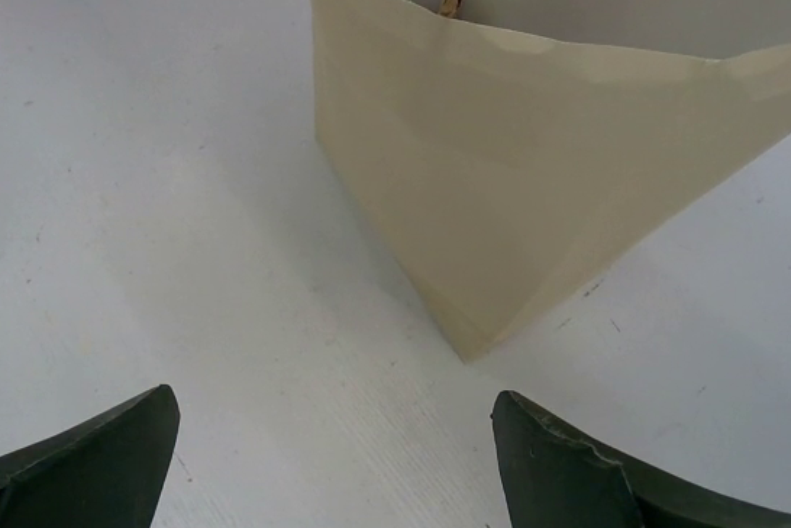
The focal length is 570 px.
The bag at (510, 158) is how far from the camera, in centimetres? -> 20.5
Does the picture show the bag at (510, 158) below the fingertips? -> no
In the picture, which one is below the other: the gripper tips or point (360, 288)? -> the gripper tips
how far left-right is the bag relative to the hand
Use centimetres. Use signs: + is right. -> 6.1
